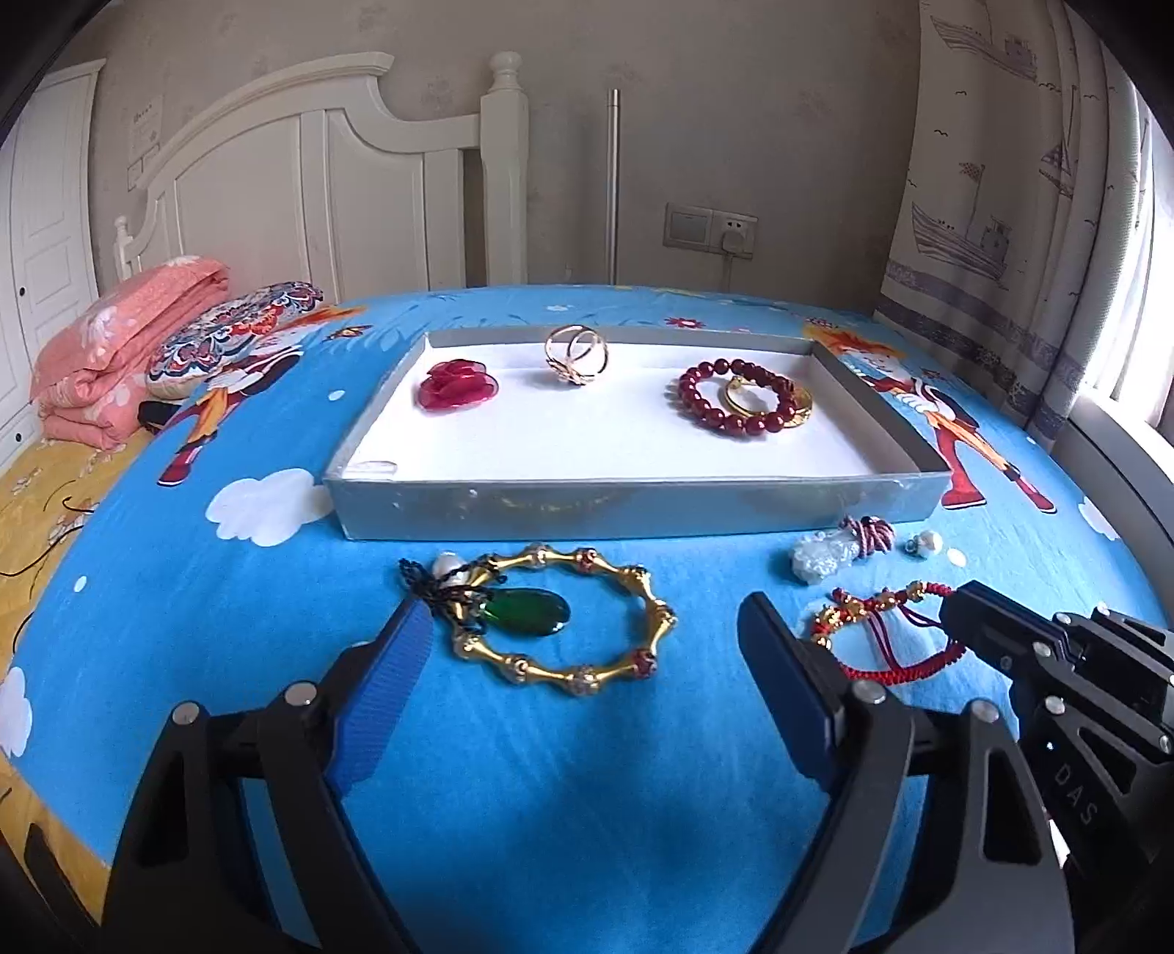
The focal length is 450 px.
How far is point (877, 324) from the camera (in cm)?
52.2
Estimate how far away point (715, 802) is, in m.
0.100
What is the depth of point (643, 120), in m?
0.623
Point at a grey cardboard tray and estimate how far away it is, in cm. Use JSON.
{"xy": [373, 508], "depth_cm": 16.4}
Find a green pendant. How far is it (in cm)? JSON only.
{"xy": [519, 610], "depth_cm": 14.8}
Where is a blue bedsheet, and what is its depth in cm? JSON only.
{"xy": [642, 816], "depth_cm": 9.8}
